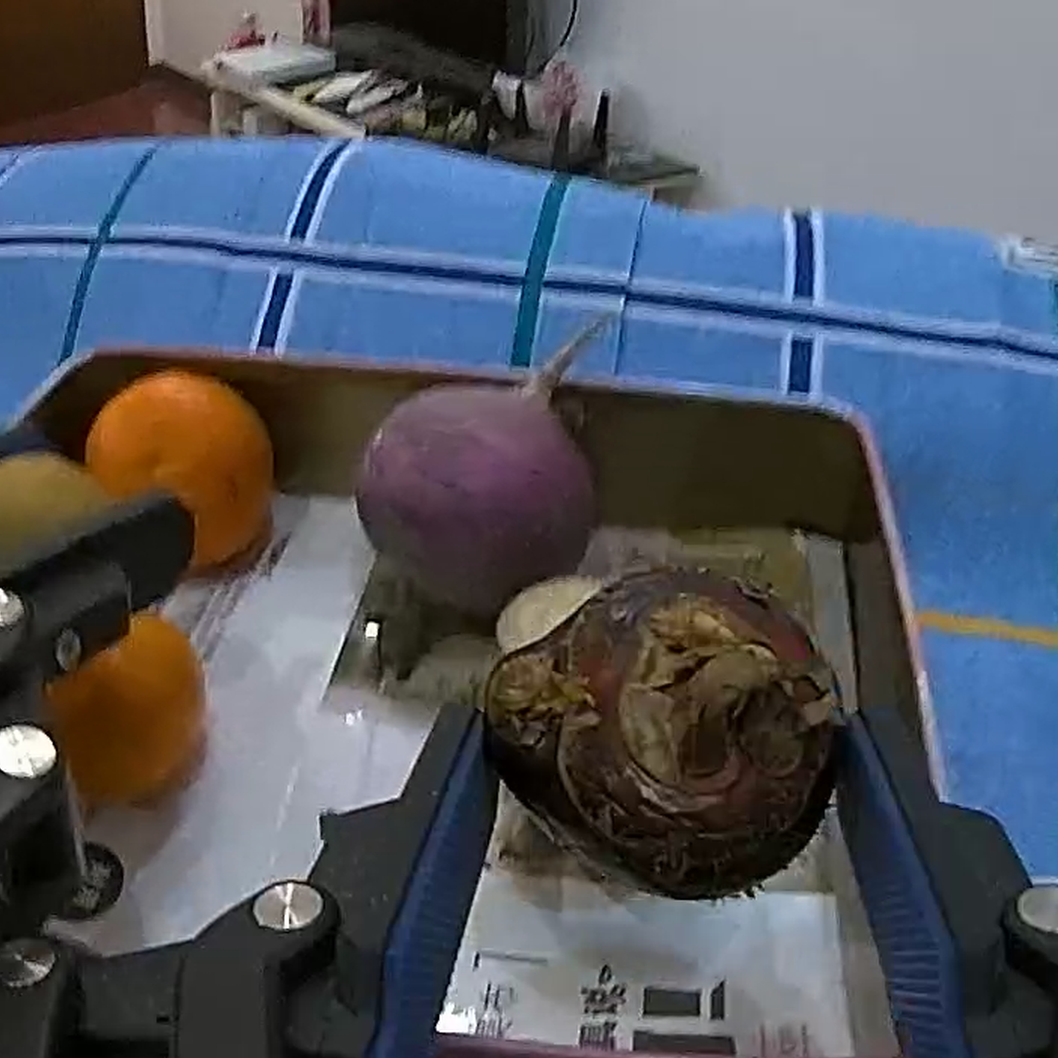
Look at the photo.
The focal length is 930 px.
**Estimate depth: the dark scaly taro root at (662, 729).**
0.104 metres.

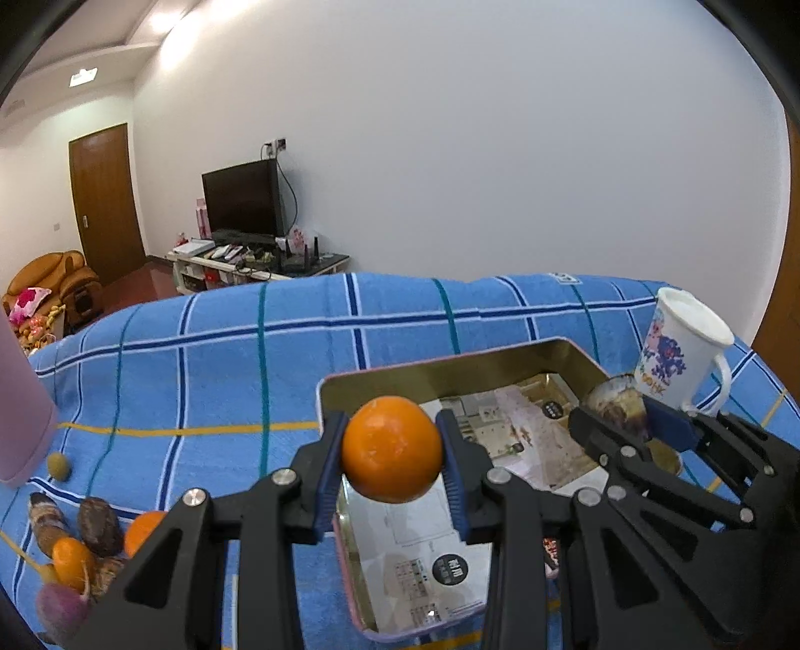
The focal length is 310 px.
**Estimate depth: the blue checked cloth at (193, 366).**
0.217 metres.

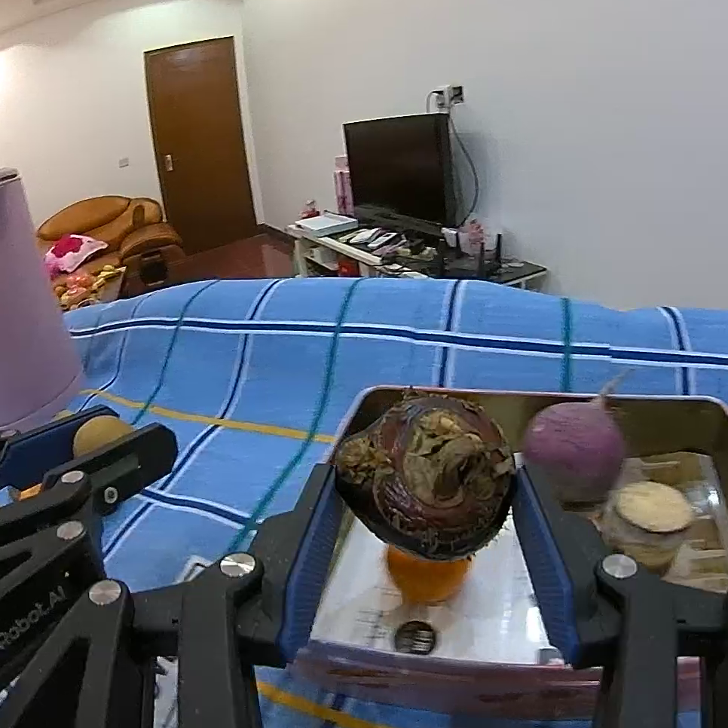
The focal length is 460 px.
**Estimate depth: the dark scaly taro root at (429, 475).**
0.104 metres.

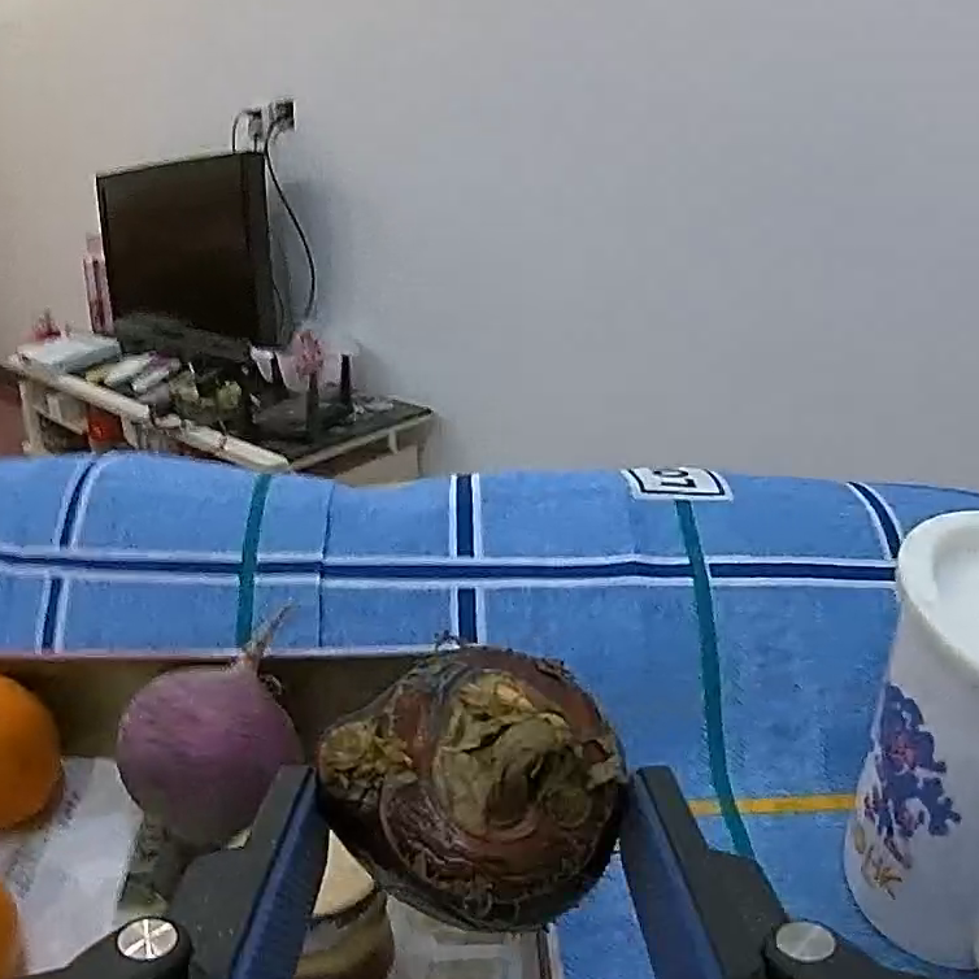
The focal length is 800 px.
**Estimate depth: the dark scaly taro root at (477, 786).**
0.103 metres.

